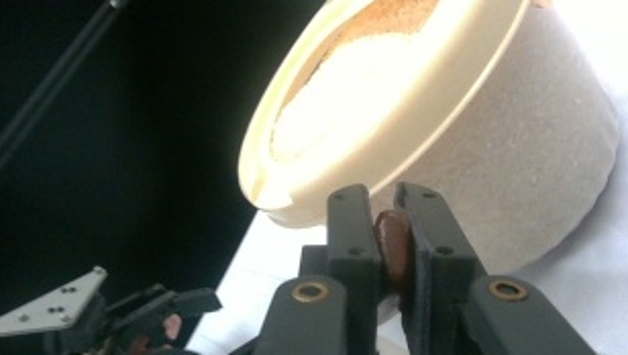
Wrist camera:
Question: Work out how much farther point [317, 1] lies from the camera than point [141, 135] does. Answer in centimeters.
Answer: 31.2

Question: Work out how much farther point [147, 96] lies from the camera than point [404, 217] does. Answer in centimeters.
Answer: 110.9

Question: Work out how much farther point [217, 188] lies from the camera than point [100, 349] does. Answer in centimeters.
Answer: 91.8

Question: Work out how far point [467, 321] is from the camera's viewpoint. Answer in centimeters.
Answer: 7.1

